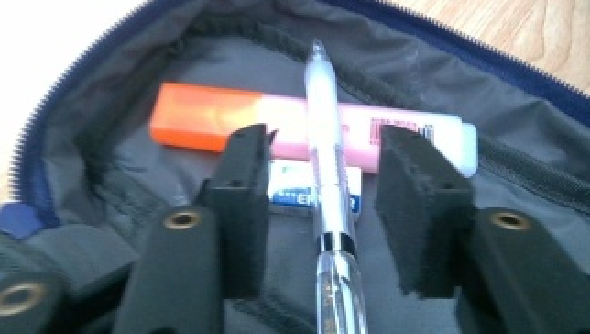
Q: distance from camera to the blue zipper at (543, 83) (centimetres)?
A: Estimated at 14.7 cm.
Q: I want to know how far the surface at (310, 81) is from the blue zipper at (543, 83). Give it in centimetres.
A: Approximately 8.7 cm.
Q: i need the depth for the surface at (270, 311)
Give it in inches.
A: I'd say 5.2 in.
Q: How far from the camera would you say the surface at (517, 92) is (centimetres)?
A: That's 15.2 cm.
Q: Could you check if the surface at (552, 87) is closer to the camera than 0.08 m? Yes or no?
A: no
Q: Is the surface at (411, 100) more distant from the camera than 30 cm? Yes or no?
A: no
